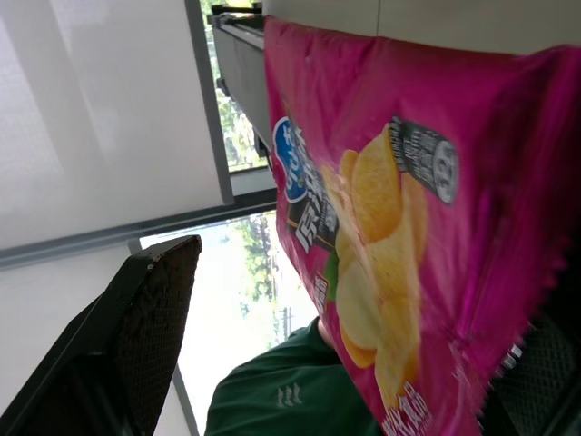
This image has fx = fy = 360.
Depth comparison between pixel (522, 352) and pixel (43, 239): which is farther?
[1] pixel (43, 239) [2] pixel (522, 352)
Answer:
[1]
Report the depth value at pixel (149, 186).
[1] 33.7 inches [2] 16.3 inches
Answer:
[1]
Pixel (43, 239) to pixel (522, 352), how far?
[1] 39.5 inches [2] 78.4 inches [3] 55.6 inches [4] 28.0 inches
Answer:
[1]
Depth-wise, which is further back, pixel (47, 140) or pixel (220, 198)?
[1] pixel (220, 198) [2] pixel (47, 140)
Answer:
[1]
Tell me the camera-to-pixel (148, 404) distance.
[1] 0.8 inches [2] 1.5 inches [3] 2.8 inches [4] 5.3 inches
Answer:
[3]
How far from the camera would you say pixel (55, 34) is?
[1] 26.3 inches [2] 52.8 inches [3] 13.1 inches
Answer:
[1]
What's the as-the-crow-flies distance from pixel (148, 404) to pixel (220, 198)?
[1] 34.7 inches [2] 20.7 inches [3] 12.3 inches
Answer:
[1]
